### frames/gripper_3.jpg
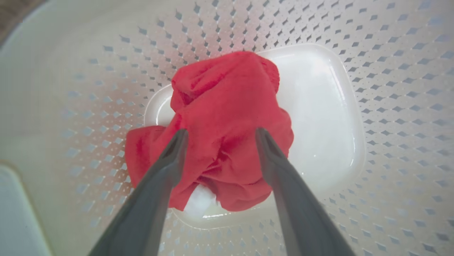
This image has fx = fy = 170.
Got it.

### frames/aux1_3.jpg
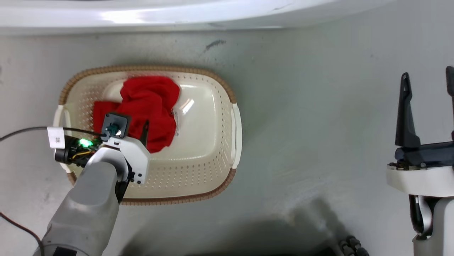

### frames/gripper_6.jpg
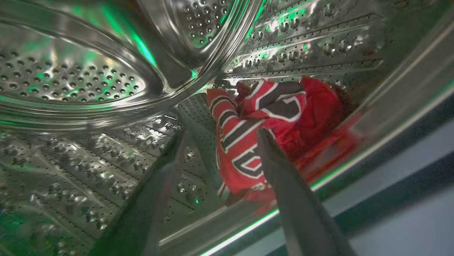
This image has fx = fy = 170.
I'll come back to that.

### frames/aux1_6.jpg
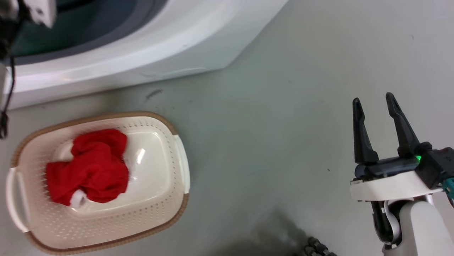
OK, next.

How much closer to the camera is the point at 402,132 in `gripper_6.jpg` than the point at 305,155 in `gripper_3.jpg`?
0.128 m
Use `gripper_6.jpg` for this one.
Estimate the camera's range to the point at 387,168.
0.106 m
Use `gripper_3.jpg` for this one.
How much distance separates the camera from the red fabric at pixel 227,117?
0.134 m
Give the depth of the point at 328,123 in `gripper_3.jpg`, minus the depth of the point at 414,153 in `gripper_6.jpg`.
0.128 m
